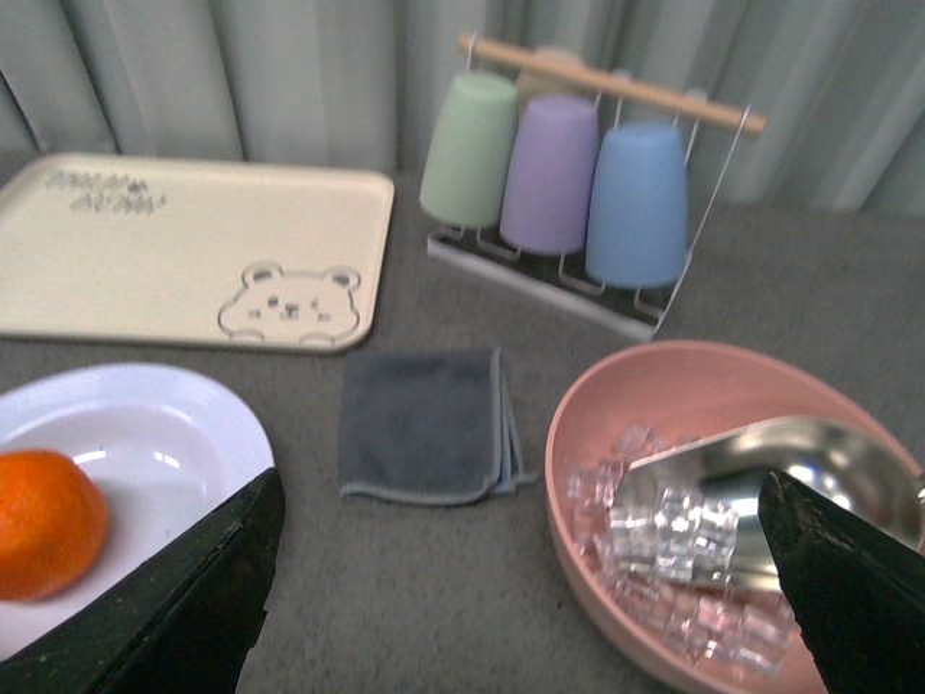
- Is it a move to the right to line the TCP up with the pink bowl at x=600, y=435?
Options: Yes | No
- Yes
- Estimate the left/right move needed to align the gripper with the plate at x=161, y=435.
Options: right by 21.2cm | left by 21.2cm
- left by 21.2cm
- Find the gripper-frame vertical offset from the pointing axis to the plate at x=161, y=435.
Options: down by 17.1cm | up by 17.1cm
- down by 17.1cm
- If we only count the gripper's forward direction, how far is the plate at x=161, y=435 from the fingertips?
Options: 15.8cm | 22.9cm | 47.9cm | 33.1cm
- 22.9cm
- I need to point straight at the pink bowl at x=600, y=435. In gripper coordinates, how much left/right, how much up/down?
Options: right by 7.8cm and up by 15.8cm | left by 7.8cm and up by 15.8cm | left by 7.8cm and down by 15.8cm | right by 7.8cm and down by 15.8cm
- right by 7.8cm and down by 15.8cm
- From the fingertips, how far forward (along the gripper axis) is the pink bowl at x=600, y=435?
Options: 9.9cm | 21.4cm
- 21.4cm
